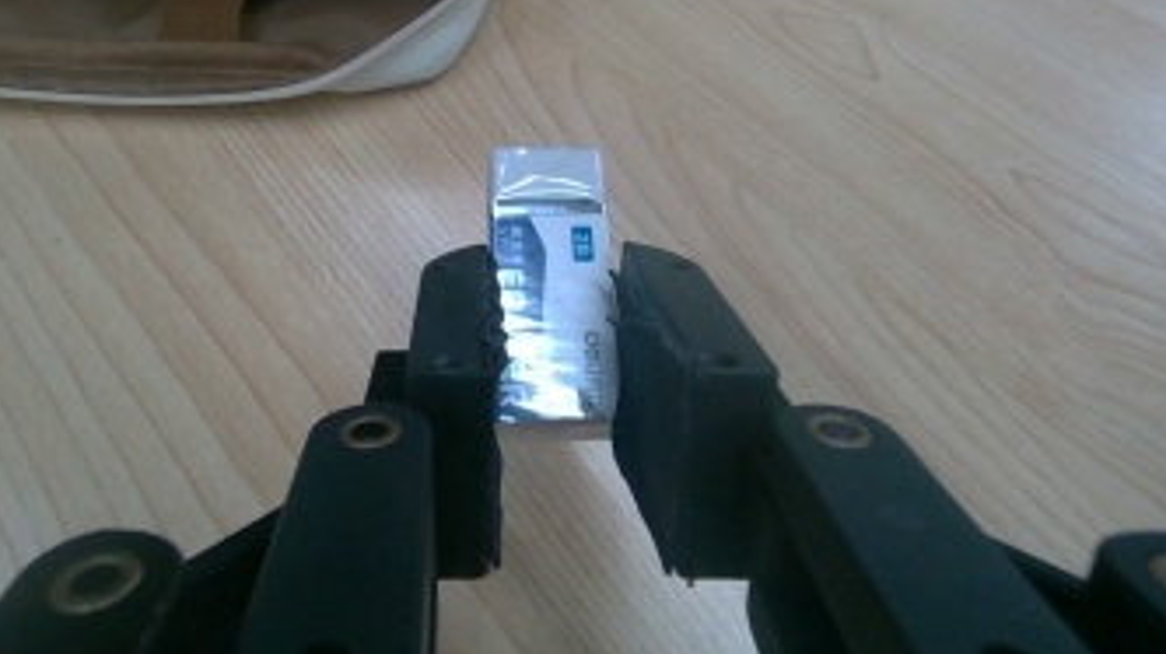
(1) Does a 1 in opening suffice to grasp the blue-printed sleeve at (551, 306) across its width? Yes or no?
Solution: Yes.
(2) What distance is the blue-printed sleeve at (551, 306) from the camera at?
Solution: It's roughly 9.0 cm from the lens.
